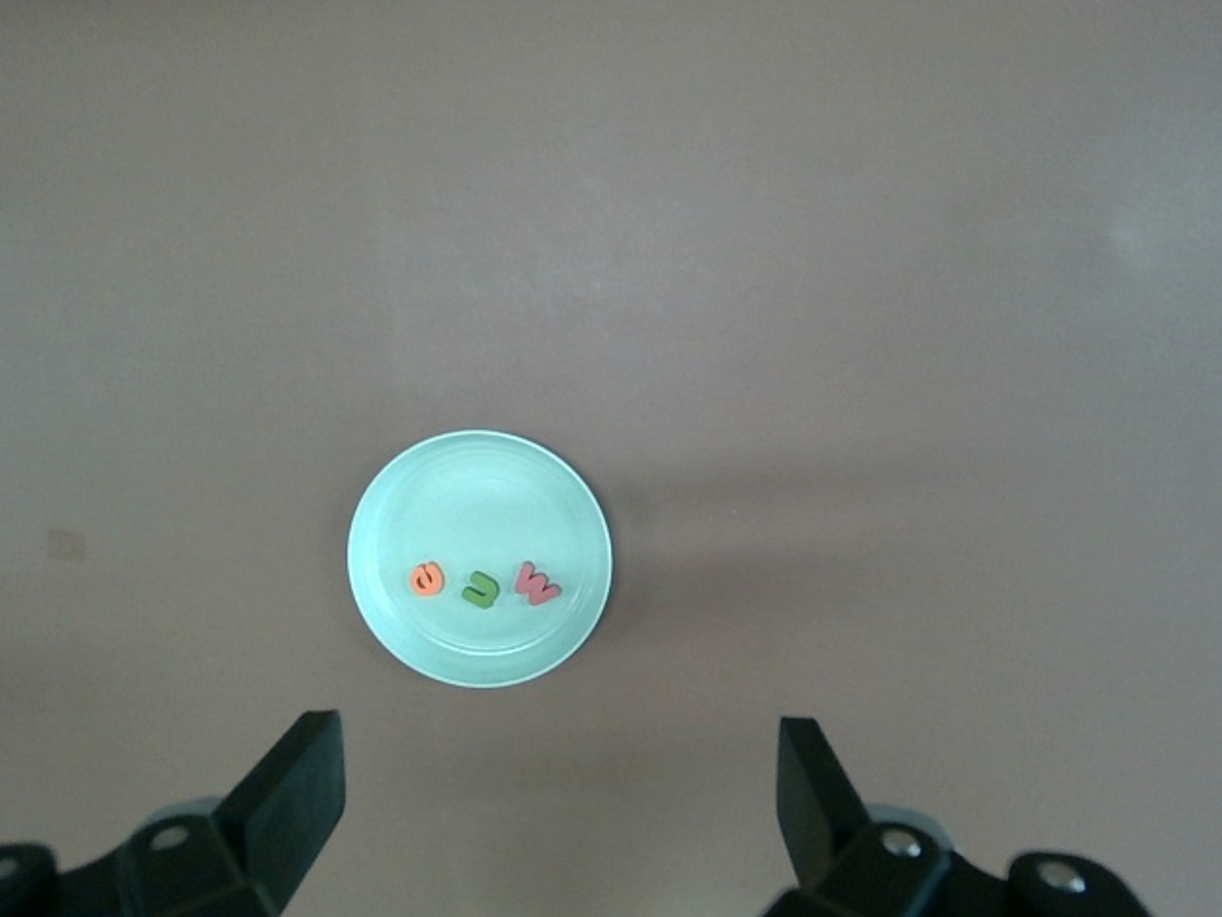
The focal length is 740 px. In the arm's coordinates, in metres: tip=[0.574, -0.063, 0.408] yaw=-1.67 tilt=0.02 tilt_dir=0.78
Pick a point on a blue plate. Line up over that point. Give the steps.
Blue plate: at (478, 539)
Spot straight below the gripper: (603, 483)
Gap right in the picture ≈ -0.097 m
Gap up in the picture ≈ -0.043 m
Picture right, in the arm's axes = (cos(yaw), sin(yaw)) = (cos(-1.67), sin(-1.67)) = (-0.099, -0.995)
Picture up, in the arm's axes = (-sin(yaw), cos(yaw)) = (0.995, -0.099)
Move = gap right × picture right + gap up × picture up = -0.097 × (-0.099, -0.995) + (-0.043) × (0.995, -0.099) = (-0.033, 0.101) m
New position = tip + move = (0.574, -0.063) + (-0.033, 0.101) = (0.541, 0.038) m
Distance to move = √((-0.033)² + 0.101²) = 0.106 m
Lined up before moving (within 0.02 m)? 0.106 ≥ 0.02, so no
